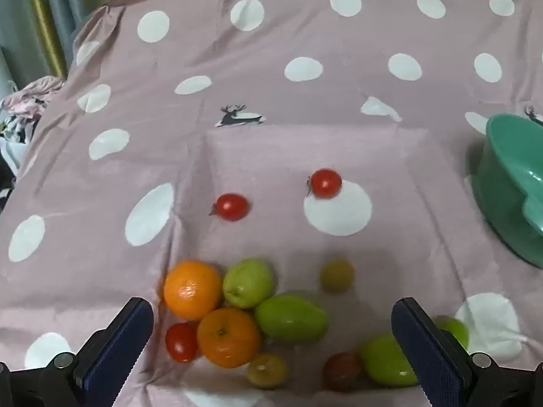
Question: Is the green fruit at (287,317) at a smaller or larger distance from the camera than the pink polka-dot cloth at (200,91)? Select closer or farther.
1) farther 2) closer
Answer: 2

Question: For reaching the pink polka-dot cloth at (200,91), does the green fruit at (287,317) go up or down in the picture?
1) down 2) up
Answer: 2

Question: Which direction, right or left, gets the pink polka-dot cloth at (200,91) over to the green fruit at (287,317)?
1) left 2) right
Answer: 2

